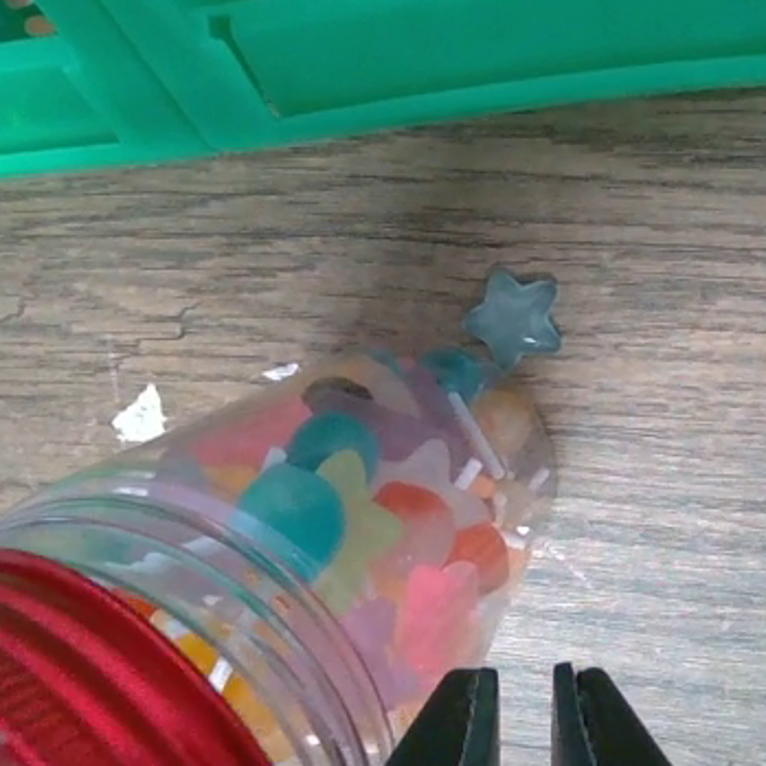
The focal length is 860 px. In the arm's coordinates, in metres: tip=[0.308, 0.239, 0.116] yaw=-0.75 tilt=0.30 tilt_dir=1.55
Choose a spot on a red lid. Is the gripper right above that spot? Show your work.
Red lid: pixel (9, 727)
Spot straight below the gripper: (615, 469)
Offset right in the picture: about -0.037 m
Offset up in the picture: about 0.013 m, ignoring height (the point only appears below the landing spot because of the viewpoint)
Picture right, in the arm's axes = (cos(yaw), sin(yaw)) = (cos(-0.75), sin(-0.75)) = (0.732, -0.682)
Picture up, in the arm's axes = (-sin(yaw), cos(yaw)) = (0.682, 0.732)
Move = offset right * picture right + offset up * picture up = -0.037 * (0.732, -0.682) + 0.013 * (0.682, 0.732) = (-0.018, 0.035) m
Goal = tip + move = (0.308, 0.239) + (-0.018, 0.035) = (0.290, 0.274) m
Distance to move = sqrt((-0.018)^2 + 0.035^2) = 0.039 m
Lined up (within 0.02 m)? 0.039 >= 0.02, so no
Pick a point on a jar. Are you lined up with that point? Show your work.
Jar: pixel (238, 602)
Spot straight below the gripper: (615, 469)
Offset right in the picture: about -0.031 m
Offset up in the picture: about 0.013 m, ignoring height (the point only appears below the landing spot because of the viewpoint)
Picture right, in the arm's axes = (cos(yaw), sin(yaw)) = (cos(-0.75), sin(-0.75)) = (0.732, -0.682)
Picture up, in the arm's axes = (-sin(yaw), cos(yaw)) = (0.682, 0.732)
Move = offset right * picture right + offset up * picture up = -0.031 * (0.732, -0.682) + 0.013 * (0.682, 0.732) = (-0.014, 0.031) m
Goal = tip + move = (0.308, 0.239) + (-0.014, 0.031) = (0.294, 0.270) m
Distance to move = sqrt((-0.014)^2 + 0.031^2) = 0.034 m
Lined up (within 0.02 m)? 0.034 >= 0.02, so no
